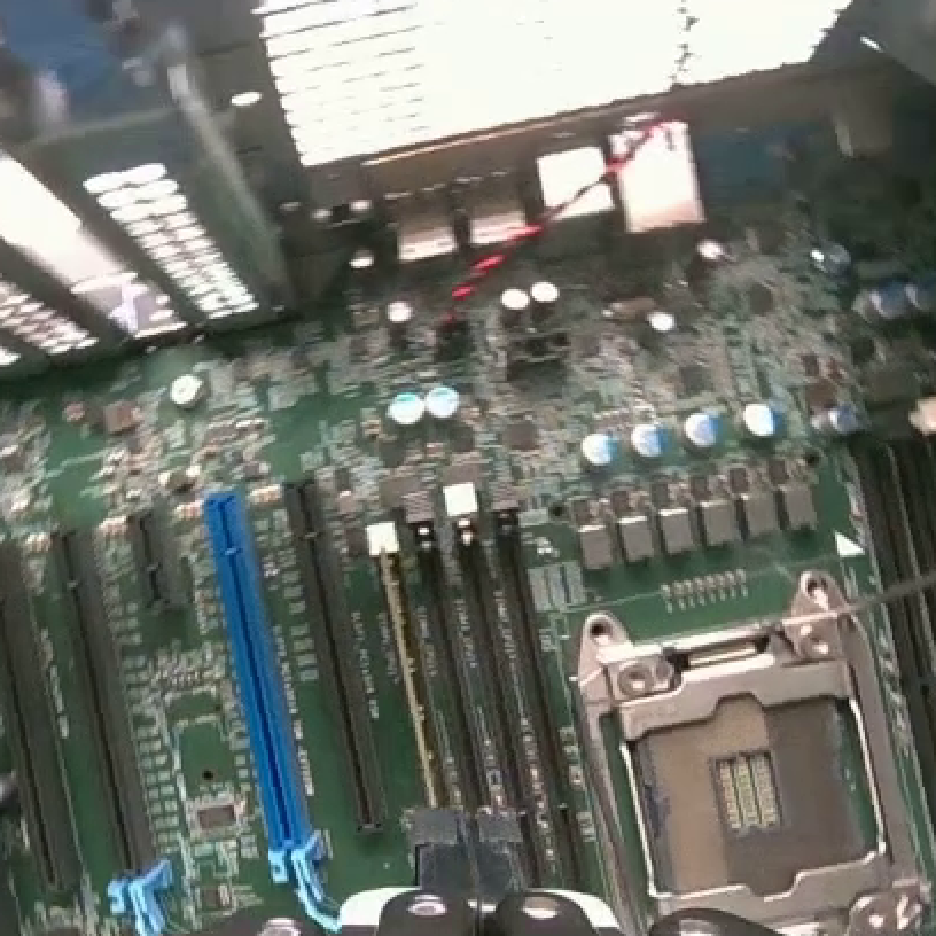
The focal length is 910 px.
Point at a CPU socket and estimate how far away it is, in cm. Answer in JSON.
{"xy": [751, 771], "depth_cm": 22.9}
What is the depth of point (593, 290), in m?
0.235
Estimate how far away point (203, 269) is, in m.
0.192
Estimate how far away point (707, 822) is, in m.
0.228
